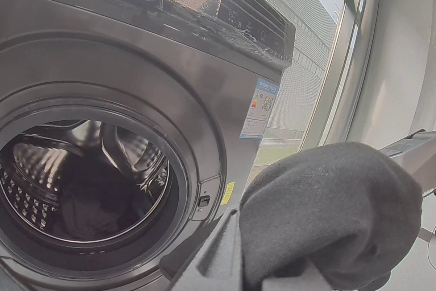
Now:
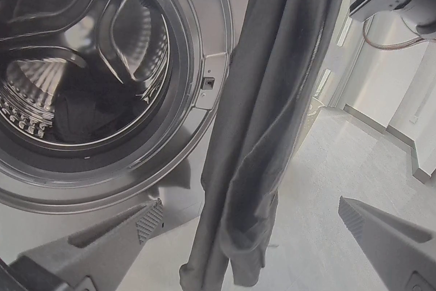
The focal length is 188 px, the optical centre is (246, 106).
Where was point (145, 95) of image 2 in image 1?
[144, 184]
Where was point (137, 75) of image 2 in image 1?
[137, 166]
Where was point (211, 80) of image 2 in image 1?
[207, 198]
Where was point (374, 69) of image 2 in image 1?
[367, 131]
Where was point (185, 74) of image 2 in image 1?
[184, 197]
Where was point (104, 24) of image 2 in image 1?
[108, 123]
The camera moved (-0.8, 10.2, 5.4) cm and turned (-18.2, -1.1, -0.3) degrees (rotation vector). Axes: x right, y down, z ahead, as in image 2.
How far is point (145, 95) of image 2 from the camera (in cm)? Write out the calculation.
Match in image 1: (144, 184)
Lens distortion: too large to triangulate
Depth by eye ≈ 53.2 cm
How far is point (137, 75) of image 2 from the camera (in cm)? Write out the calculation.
Match in image 1: (137, 166)
Lens distortion: too large to triangulate
Depth by eye ≈ 49.9 cm
